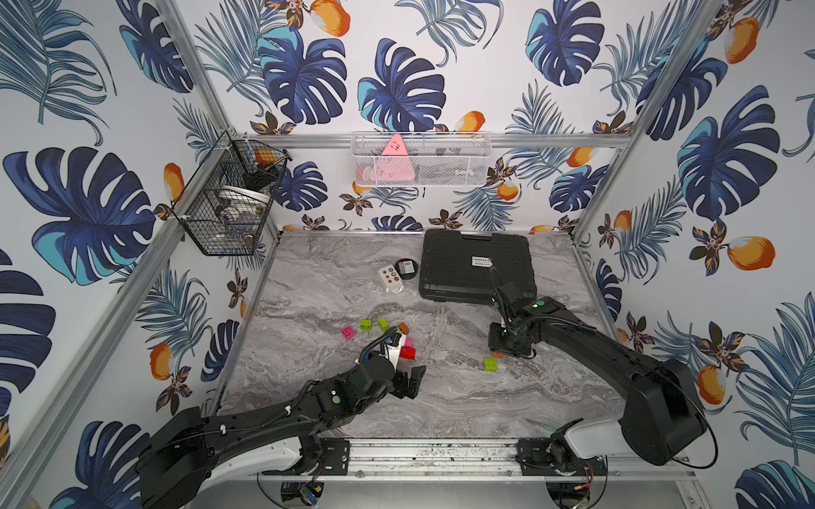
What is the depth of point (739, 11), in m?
0.660
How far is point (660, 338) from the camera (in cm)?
85.4
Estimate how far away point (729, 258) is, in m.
0.664
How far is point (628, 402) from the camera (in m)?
0.448
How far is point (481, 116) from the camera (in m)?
0.913
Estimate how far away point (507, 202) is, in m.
1.166
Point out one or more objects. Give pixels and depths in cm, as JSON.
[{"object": "black round tape measure", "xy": [406, 268], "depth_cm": 110.8}, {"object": "black wire basket", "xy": [223, 212], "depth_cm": 85.0}, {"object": "white remote control", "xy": [390, 276], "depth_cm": 106.3}, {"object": "black plastic tool case", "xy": [500, 266], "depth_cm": 104.9}, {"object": "pink triangle card", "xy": [394, 163], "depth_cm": 92.5}]
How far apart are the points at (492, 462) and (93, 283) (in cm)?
89.7
